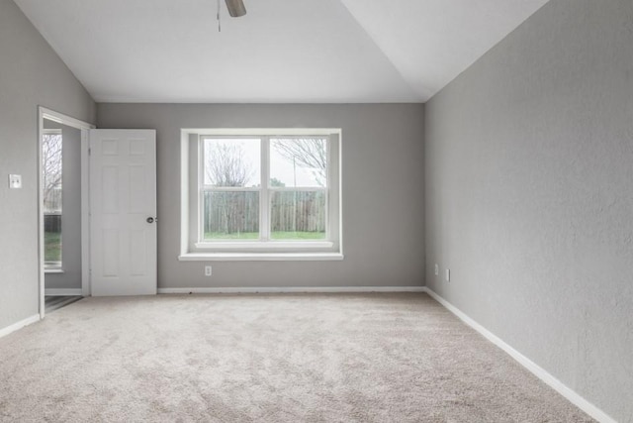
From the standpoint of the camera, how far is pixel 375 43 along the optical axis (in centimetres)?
423

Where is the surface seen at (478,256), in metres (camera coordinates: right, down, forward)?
(1.40, 0.39, 3.57)

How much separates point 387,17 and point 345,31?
572 mm

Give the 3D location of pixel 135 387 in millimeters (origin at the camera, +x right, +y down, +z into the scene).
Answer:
(-1105, 1077, 2516)

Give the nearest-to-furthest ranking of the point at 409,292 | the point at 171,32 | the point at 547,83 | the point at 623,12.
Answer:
the point at 623,12
the point at 547,83
the point at 171,32
the point at 409,292

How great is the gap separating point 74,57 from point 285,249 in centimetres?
320

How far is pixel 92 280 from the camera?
4.94 metres

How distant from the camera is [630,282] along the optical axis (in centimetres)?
193

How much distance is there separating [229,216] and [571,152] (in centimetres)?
409

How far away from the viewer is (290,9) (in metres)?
3.87

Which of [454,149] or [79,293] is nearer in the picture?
[454,149]

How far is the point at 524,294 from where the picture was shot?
283 cm

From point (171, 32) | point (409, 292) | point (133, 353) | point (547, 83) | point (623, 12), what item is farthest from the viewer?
point (409, 292)

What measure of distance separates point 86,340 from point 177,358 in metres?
0.98

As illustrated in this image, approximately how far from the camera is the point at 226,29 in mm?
4059

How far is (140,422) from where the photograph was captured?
212cm

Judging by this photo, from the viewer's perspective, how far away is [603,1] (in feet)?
6.77

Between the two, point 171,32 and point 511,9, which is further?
point 171,32

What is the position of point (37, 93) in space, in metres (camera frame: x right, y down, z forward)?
(-2.67, -1.13, 3.94)

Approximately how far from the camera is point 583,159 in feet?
7.34

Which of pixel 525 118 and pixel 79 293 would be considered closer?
pixel 525 118

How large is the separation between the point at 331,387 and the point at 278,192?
331 centimetres

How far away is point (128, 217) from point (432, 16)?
394cm
